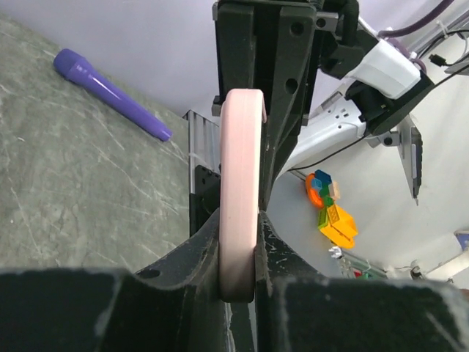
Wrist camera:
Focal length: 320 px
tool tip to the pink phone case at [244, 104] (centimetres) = 6.3
